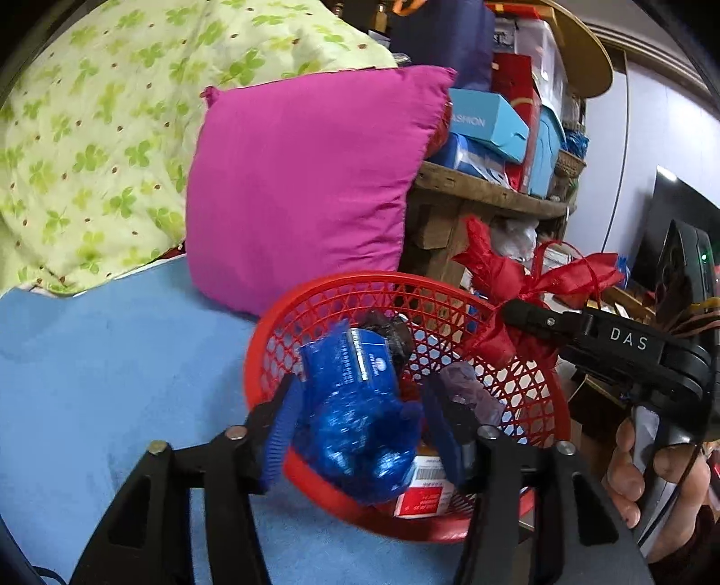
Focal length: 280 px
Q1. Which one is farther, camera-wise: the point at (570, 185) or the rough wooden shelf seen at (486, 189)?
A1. The point at (570, 185).

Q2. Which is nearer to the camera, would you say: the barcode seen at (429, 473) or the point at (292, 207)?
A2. The barcode seen at (429, 473).

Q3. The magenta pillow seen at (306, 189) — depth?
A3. 273 mm.

